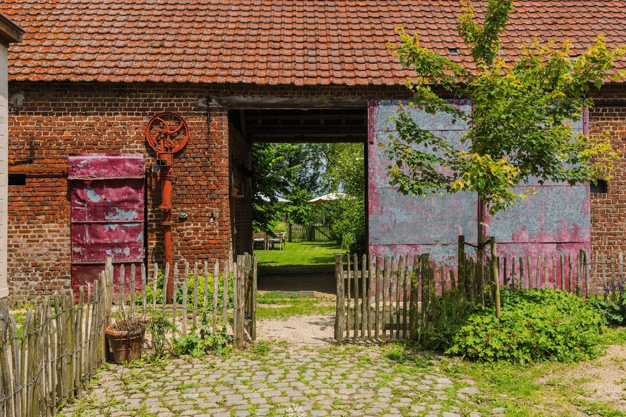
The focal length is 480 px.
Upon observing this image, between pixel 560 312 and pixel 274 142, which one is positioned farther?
pixel 274 142

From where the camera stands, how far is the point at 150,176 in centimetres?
911

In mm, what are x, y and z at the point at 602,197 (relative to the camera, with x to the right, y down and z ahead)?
(5766, -230, 9867)

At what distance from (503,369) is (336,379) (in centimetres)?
195

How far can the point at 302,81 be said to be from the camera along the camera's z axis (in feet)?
29.6

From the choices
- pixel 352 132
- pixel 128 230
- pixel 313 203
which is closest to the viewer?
pixel 128 230

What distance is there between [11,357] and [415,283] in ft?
15.9

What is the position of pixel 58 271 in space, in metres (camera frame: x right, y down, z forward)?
(-4.84, 1.20, 9.06)

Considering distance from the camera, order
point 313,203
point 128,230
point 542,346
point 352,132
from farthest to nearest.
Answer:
point 313,203
point 352,132
point 128,230
point 542,346

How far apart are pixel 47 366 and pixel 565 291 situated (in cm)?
679

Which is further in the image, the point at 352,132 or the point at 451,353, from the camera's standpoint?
the point at 352,132

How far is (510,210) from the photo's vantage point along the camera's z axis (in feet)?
31.4

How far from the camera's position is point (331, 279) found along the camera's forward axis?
514 inches

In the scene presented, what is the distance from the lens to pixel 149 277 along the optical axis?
8996mm

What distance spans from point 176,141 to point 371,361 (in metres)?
5.49

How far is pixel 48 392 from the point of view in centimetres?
444

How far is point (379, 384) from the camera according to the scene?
5.29m

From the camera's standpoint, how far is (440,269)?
6.84 m

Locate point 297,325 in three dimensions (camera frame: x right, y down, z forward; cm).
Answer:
(-26, 190, 789)

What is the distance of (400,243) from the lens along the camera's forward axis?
31.0 ft

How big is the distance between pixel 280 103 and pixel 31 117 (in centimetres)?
474

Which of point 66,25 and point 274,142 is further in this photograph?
point 274,142

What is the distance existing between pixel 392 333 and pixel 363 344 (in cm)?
46
